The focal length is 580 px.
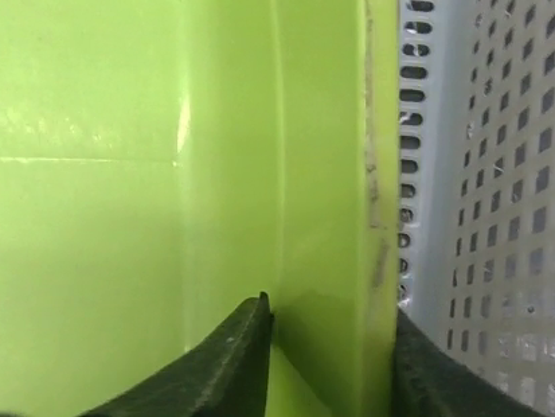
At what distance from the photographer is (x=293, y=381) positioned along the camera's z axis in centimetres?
13.8

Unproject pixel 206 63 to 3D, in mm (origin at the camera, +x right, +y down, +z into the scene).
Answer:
(-21, -43, 180)

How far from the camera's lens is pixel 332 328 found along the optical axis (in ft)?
0.396

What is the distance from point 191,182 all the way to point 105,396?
0.220 feet

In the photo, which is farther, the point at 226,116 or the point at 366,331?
the point at 226,116

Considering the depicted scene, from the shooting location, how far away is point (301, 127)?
0.141 m

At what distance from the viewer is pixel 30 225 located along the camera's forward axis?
17.8 cm

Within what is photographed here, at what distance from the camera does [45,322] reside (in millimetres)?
174

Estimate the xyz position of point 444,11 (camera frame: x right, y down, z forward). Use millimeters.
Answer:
(66, -77, 227)

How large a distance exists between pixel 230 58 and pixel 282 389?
0.310 feet

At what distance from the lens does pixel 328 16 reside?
5.03 inches

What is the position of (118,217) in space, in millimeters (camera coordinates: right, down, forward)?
(-47, 3, 179)

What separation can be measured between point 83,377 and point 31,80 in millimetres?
89

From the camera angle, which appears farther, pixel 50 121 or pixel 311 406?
pixel 50 121

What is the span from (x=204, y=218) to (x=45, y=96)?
60 mm

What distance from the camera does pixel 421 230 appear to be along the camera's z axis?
0.212 m

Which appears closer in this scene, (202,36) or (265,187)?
(265,187)

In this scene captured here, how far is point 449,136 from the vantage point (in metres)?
0.214

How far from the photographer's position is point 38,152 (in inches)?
7.09

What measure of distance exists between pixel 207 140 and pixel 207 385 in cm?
9.9

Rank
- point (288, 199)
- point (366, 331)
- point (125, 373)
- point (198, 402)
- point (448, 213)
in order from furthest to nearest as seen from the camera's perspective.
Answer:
point (448, 213), point (125, 373), point (288, 199), point (366, 331), point (198, 402)

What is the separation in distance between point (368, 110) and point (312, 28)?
1.23 inches

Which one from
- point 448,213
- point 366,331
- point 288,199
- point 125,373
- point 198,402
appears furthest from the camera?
point 448,213
